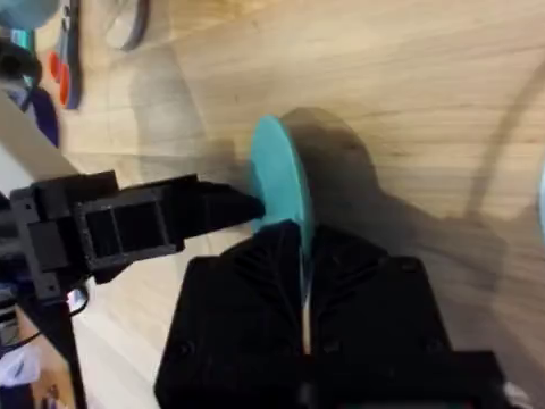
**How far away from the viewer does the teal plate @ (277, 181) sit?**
222mm

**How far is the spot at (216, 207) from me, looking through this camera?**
259mm

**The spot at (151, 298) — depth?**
461mm

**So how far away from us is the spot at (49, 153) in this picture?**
279mm

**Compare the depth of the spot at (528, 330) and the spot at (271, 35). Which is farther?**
the spot at (271, 35)

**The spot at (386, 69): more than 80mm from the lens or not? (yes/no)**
yes

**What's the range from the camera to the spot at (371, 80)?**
201mm

